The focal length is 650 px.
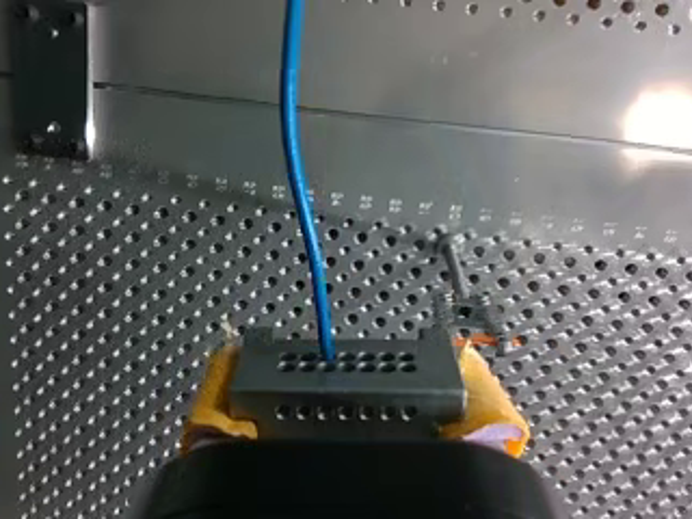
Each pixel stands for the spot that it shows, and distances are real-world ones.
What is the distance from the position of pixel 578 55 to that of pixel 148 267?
316mm

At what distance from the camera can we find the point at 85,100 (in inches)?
16.94

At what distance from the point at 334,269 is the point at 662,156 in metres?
0.22

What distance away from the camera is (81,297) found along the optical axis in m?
0.47

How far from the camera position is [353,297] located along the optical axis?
459 millimetres

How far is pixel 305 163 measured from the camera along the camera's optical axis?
1.423ft

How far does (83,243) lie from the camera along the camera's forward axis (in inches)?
18.17

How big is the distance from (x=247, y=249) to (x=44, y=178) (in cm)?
14.7

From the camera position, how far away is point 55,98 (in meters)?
0.43

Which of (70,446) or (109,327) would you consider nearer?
(109,327)

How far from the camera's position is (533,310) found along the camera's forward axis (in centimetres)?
44.9

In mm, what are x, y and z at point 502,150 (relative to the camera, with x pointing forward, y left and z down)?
(421, -100, -70)

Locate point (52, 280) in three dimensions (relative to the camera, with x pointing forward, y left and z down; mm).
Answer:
(475, 214, 15)

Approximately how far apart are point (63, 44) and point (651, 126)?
37.5 centimetres

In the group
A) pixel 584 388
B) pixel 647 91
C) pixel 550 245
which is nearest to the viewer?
pixel 647 91

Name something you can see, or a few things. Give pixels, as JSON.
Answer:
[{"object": "connector", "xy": [349, 375]}]

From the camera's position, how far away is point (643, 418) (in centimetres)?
46.5

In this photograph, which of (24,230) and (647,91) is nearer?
(647,91)
